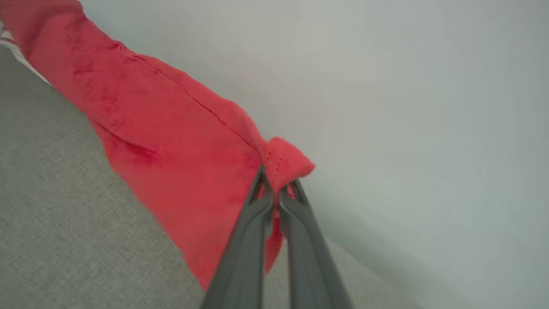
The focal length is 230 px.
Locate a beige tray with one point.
beige tray not found

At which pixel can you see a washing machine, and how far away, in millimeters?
not in this picture

